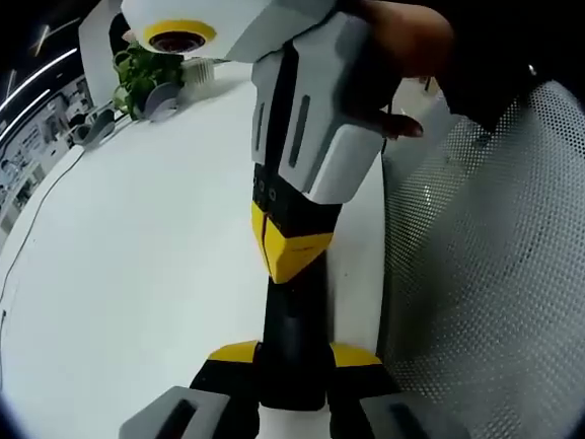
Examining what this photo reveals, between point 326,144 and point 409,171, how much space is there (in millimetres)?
176

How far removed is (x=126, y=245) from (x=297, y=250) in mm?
194

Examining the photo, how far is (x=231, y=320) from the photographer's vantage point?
132 millimetres

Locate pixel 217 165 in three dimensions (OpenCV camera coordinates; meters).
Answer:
(-0.093, -0.068, 0.250)

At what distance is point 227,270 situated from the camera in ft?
0.518

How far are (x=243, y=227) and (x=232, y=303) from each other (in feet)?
0.226

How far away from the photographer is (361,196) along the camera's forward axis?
0.205 m

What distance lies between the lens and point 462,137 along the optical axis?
0.132 meters

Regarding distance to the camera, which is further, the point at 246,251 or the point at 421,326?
the point at 246,251

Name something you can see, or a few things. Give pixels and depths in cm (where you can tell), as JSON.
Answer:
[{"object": "thin cable", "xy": [22, 249]}, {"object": "green plant", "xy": [143, 71]}, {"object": "white worktop", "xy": [132, 280], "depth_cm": 15.0}]

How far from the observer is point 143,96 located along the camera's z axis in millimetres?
394

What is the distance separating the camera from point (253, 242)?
0.174 m

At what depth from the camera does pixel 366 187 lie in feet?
0.700

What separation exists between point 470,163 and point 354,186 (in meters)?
0.131

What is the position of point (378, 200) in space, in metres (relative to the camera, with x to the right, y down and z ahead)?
(0.085, -0.020, 0.199)

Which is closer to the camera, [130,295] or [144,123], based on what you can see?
[130,295]

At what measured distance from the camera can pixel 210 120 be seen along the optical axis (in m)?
0.358

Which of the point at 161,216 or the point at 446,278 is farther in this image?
the point at 161,216
